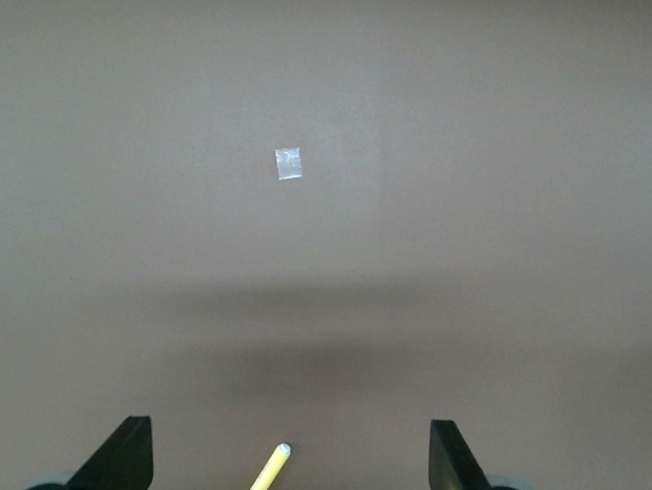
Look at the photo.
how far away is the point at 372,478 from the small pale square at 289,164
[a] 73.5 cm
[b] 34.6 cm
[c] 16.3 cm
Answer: [b]
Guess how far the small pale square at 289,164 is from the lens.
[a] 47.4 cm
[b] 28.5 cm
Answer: [a]
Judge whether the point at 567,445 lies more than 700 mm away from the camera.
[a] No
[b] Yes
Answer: [a]
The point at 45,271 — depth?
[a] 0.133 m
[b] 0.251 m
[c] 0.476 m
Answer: [c]
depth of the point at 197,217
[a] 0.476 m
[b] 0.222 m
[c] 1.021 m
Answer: [a]
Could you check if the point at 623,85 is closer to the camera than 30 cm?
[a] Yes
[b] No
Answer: [b]
